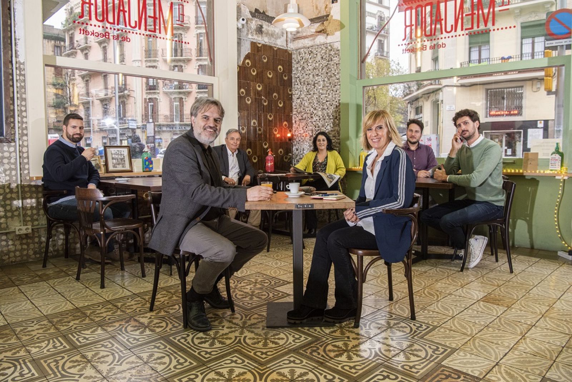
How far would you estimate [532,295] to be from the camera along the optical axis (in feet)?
11.3

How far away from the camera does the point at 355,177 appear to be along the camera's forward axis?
6.42 m

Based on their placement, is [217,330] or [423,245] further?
[423,245]

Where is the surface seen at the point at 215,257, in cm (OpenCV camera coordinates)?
(-43, 41, 272)

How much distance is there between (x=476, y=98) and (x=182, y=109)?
379cm

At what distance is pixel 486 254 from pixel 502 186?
3.12 feet

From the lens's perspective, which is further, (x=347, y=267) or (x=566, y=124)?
(x=566, y=124)

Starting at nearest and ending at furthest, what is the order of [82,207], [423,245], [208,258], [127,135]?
[208,258]
[82,207]
[423,245]
[127,135]

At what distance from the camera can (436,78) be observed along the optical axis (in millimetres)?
5691

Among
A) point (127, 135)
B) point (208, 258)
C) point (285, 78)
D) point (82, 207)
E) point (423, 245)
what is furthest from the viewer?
point (285, 78)

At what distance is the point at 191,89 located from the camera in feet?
20.0

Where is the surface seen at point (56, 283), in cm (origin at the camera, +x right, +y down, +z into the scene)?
(-201, 81, 387)

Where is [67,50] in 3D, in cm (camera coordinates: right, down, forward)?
(-244, -156, 492)

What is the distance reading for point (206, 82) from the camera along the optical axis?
613 cm

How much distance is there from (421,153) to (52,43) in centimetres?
435

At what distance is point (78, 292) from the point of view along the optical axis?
3594 millimetres

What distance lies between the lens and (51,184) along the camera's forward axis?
14.7 ft

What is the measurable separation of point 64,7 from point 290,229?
144 inches

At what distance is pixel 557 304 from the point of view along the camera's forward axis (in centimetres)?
324

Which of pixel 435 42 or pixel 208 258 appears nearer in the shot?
pixel 208 258

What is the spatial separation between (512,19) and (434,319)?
3961 millimetres

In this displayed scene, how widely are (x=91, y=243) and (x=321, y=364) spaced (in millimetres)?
3607

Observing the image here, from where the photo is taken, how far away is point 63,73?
16.1 feet
